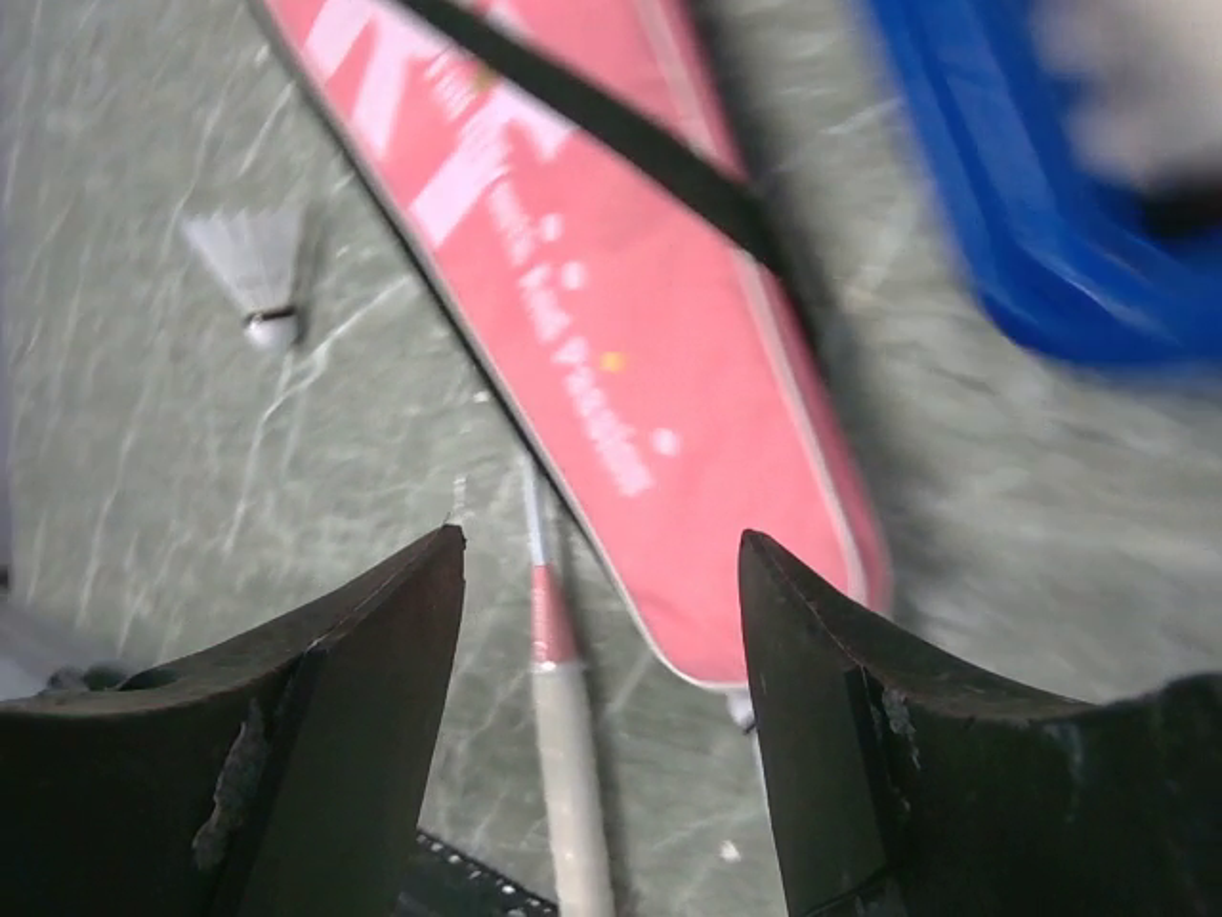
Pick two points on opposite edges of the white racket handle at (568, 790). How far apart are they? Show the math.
Physical span ≈ 2.6 cm
Opposite edges: (544, 793), (599, 787)
Apparent span = √((599 - 544)² + (793 - 787)²) = 55 px
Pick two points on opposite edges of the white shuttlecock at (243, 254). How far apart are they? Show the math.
Physical span ≈ 7.0 cm
Opposite edges: (243, 211), (243, 325)
Apparent span = 325 - 211 = 114 px
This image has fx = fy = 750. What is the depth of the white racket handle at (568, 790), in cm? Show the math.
Depth = focal length × physical span / apparent span = 750 × 2.6 / 55 = 35.5 cm
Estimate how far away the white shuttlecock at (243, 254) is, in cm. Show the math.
Depth = focal length × physical span / apparent span = 750 × 7.0 / 114 = 46.1 cm
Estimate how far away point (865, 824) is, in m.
0.068
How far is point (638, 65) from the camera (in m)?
0.282
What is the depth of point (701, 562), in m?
0.286
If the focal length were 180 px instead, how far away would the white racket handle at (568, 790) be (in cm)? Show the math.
Depth = focal length × physical span / apparent span = 180 × 2.6 / 55 = 8.5 cm
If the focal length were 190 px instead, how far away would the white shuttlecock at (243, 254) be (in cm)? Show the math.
Depth = focal length × physical span / apparent span = 190 × 7.0 / 114 = 11.7 cm
